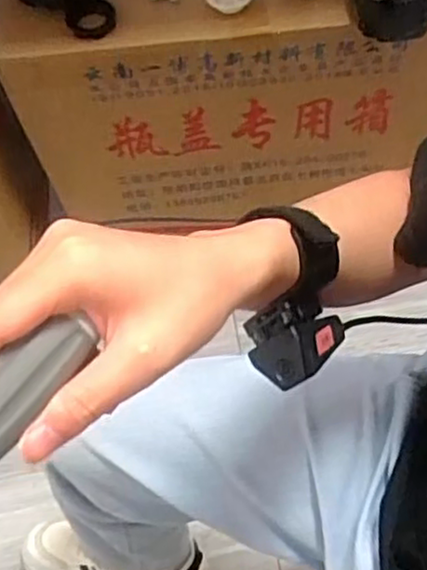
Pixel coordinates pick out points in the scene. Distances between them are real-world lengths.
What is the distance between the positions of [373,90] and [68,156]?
0.44 m

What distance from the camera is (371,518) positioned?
1.849 feet

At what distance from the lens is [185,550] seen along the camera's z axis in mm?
943

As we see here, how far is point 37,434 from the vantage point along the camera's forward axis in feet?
0.91

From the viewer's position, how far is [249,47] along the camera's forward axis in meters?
0.81

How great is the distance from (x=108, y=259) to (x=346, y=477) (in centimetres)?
39.2

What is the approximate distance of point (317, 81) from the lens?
87.2cm

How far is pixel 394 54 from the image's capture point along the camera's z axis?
0.84 meters

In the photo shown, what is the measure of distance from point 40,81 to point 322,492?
59.5cm

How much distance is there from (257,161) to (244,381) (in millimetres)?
463

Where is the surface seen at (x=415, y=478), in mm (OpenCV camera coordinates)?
(157, 149, 536)

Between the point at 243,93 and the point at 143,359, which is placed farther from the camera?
the point at 243,93

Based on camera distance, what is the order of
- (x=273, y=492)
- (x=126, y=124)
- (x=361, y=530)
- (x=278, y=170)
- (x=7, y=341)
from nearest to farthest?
(x=7, y=341)
(x=361, y=530)
(x=273, y=492)
(x=126, y=124)
(x=278, y=170)

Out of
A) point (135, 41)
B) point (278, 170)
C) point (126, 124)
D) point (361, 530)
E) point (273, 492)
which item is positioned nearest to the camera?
point (361, 530)

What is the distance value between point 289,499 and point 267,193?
570 mm

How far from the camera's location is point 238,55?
823mm

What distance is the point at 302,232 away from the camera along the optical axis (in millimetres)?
375

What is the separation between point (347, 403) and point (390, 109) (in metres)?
0.48

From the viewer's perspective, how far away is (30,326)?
0.904ft

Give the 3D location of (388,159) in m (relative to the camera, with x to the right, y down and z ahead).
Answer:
(0.263, -0.189, 1.028)

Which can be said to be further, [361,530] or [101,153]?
[101,153]

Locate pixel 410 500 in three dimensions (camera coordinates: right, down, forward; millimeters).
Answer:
(151, 164, 528)

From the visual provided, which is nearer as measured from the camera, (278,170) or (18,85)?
(18,85)
